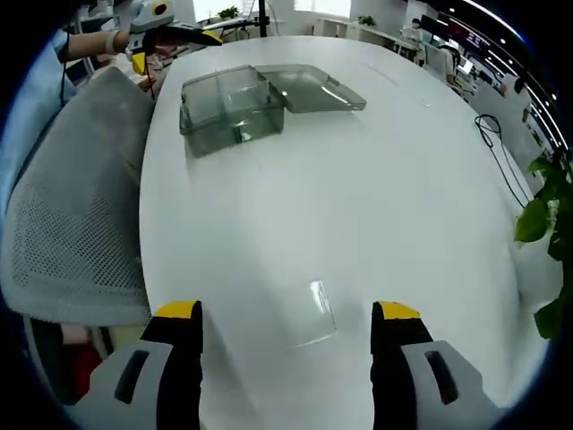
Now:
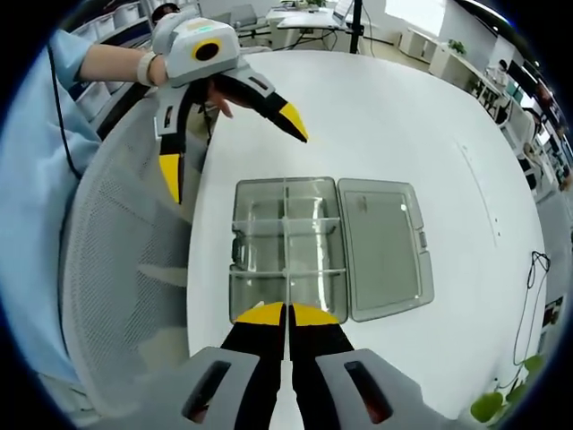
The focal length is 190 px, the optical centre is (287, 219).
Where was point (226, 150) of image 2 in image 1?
[171, 96]
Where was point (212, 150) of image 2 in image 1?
[161, 100]
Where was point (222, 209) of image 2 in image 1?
[172, 116]
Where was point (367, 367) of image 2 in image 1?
on the gripper
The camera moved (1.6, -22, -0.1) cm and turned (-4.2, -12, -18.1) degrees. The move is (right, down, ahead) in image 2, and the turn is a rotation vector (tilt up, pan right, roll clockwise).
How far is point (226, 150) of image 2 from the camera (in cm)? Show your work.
Match in image 1: (171, 96)
Lens distortion: too large to triangulate
Depth ≈ 29.7 cm
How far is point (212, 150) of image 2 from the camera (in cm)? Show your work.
Match in image 1: (161, 100)
Lens distortion: too large to triangulate
Depth ≈ 30.0 cm
